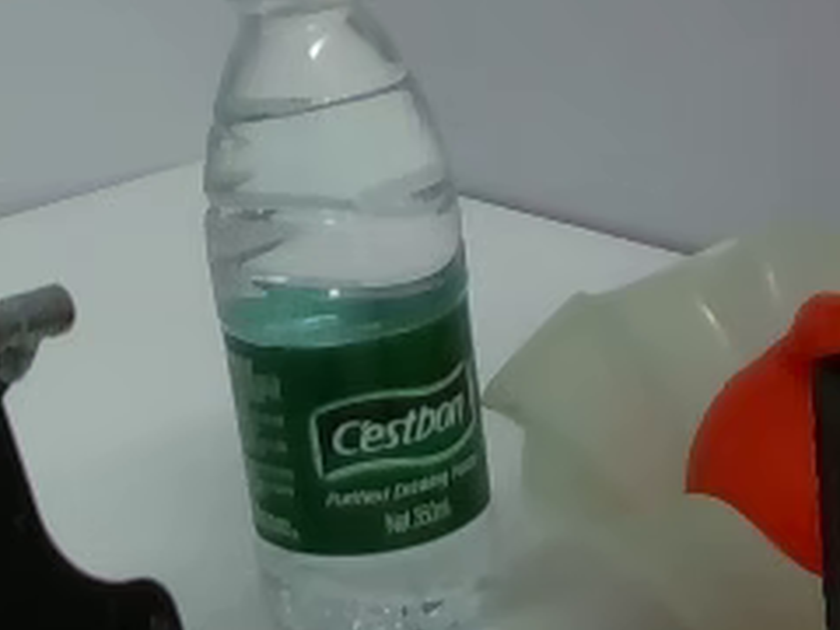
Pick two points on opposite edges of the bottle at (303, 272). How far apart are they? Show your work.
Physical size ~ 5.9 cm
Endpoints: (211, 284), (464, 253)
Size in the image = sqrt((464 - 211)**2 + (284 - 253)**2) = 255 px
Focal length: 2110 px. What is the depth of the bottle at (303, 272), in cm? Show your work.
Depth = focal length * physical size / size in the image = 2110 * 5.9 / 255 = 48.8 cm
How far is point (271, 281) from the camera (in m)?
0.483
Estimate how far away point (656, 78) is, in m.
0.745
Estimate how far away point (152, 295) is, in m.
0.835
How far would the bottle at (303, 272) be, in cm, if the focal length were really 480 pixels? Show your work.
Depth = focal length * physical size / size in the image = 480 * 5.9 / 255 = 11.1 cm
